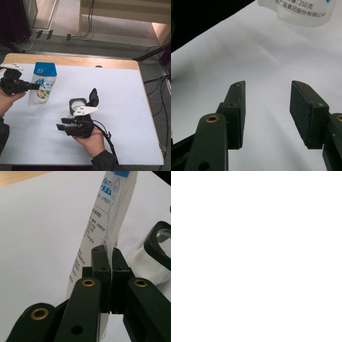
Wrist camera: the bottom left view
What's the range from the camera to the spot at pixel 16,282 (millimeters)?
roughly 220 mm
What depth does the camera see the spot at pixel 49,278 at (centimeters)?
roughly 24 cm
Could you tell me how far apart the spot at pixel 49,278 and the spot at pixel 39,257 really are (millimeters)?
roughly 38 mm
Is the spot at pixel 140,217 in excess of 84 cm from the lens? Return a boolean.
false
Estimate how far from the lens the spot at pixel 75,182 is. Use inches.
roughly 15 in
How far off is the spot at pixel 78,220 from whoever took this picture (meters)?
roughly 0.31 m
